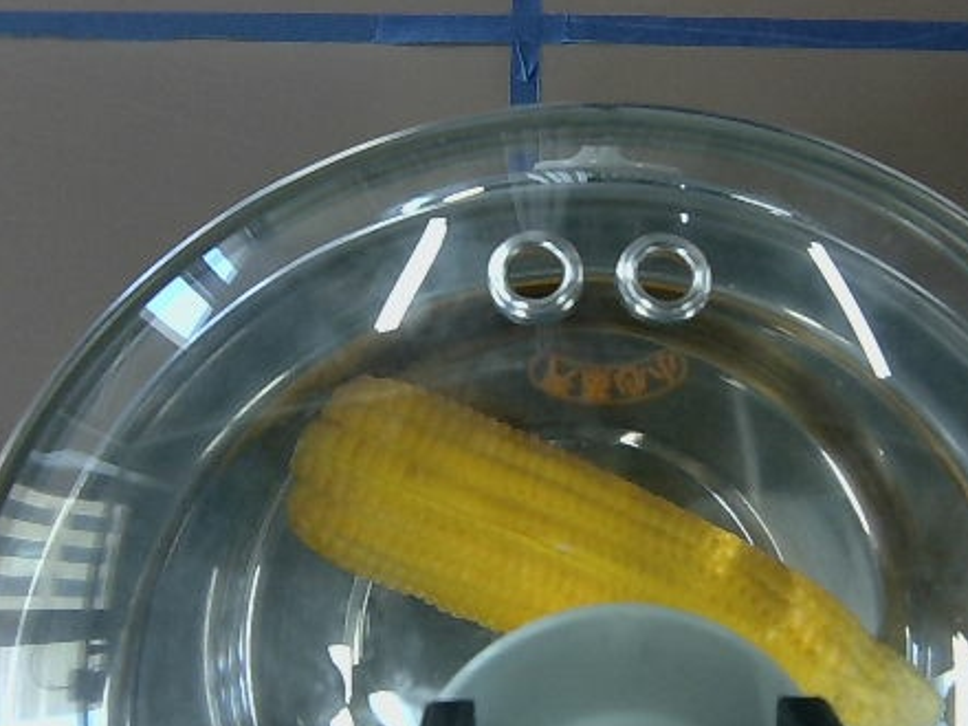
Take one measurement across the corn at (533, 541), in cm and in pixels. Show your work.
True size ≈ 16.6 cm
Edges: (301, 444), (940, 711)
Size in the image = √((940 − 301)² + (711 − 444)²) = 693 px
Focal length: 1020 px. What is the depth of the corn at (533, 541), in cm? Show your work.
Depth = focal length × true size ÷ size in the image = 1020 × 16.6 ÷ 693 = 24.4 cm
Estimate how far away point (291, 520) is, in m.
0.25
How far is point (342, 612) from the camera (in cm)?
26.2
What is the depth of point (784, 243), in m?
0.21
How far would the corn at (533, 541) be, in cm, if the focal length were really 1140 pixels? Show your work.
Depth = focal length × true size ÷ size in the image = 1140 × 16.6 ÷ 693 = 27.3 cm
